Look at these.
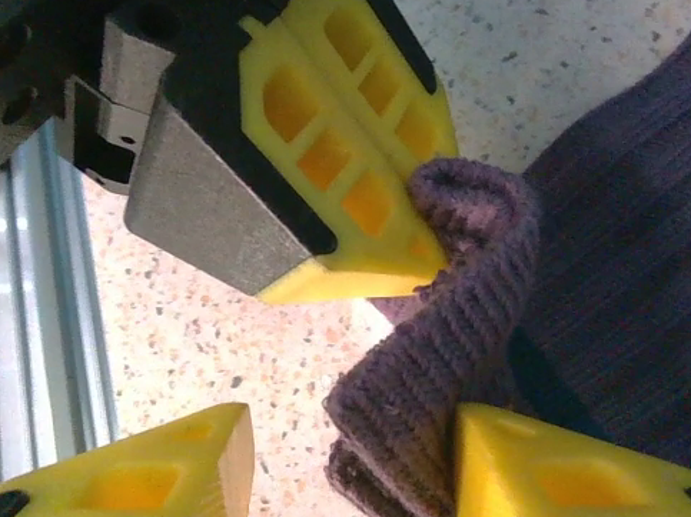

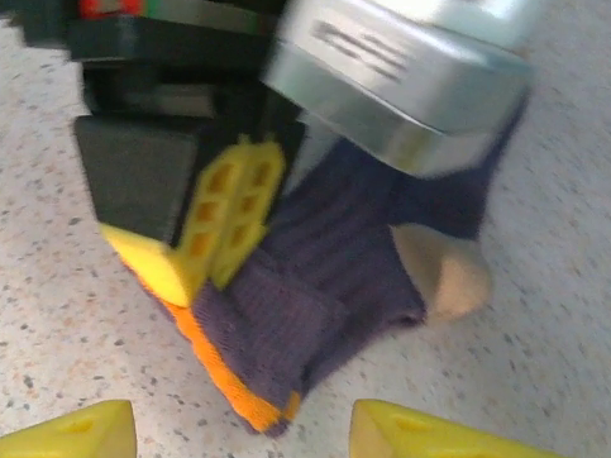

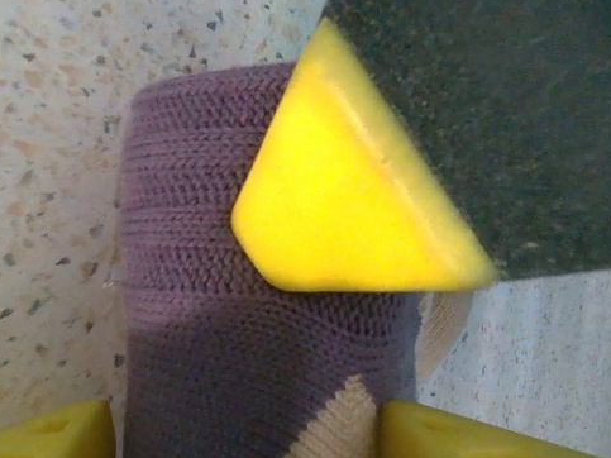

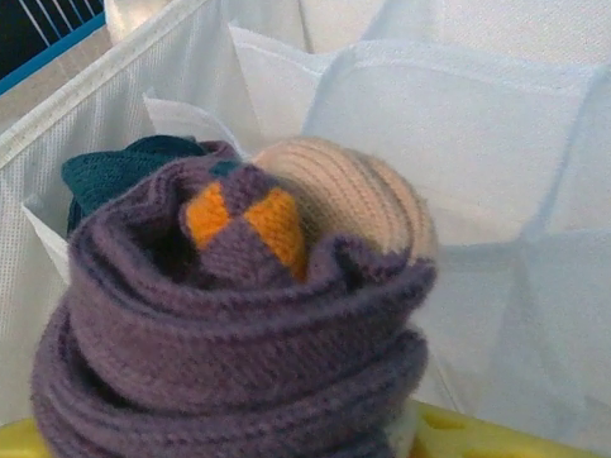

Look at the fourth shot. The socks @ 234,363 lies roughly 45 millimeters from the fingertips.
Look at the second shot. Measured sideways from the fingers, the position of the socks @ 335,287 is 40 millimeters to the right.
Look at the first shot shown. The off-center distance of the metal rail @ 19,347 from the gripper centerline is 153 millimeters to the left.
